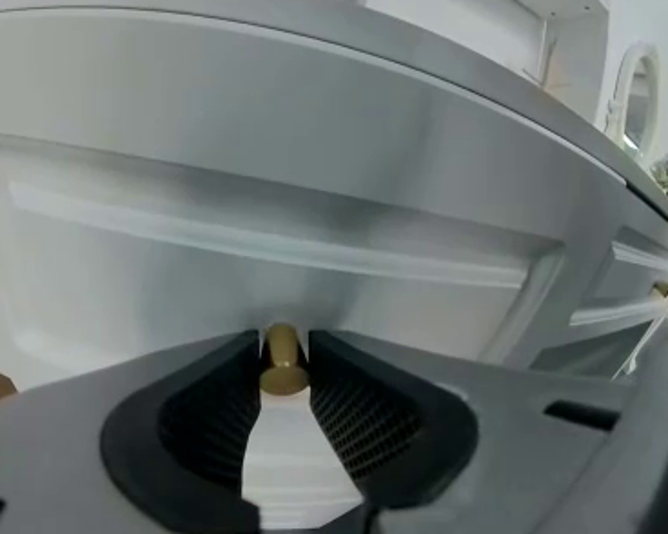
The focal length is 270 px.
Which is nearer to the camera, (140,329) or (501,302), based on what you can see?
(140,329)

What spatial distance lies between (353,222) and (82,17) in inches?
4.54

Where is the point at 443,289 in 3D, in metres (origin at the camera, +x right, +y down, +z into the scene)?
(0.048, 0.011, 0.123)

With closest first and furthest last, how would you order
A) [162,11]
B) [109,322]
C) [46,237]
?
[162,11]
[46,237]
[109,322]

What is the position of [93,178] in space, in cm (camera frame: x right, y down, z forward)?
(-8.1, -2.6, 6.7)

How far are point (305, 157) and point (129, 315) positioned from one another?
9.7 centimetres

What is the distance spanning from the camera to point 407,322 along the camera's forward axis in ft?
0.420

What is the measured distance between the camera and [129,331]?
0.101 metres

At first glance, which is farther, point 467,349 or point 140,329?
point 467,349

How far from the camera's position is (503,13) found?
1.818ft

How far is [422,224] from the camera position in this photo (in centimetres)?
10.5

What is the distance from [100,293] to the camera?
0.089m

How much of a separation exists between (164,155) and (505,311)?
0.175m

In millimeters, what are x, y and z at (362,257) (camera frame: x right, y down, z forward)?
(11, -4, 105)

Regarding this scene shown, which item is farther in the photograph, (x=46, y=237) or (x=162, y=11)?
(x=46, y=237)

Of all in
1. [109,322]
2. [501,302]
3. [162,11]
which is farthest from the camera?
[501,302]

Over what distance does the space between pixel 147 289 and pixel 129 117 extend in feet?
0.212

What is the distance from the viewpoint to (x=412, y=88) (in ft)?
0.248

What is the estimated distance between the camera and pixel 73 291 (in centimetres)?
8.6

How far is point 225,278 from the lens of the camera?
0.313 feet

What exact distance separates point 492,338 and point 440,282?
0.068m

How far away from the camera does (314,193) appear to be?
8.9 cm

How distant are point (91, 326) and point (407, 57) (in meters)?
0.171
